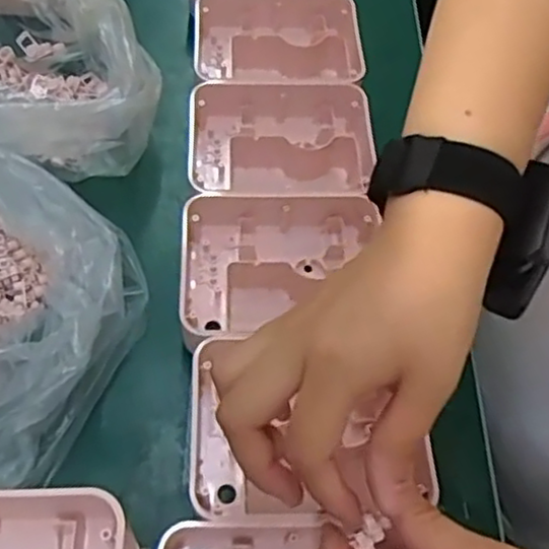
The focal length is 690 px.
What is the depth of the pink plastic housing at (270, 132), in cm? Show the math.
Endpoints: (189, 140), (374, 143)
True span ≈ 13.5 cm
Span in pixels = √((374 - 189)² + (143 - 140)²) = 185 px
Distance from the camera = focal length × true span / span in pixels = 690 × 13.5 / 185 = 50.4 cm
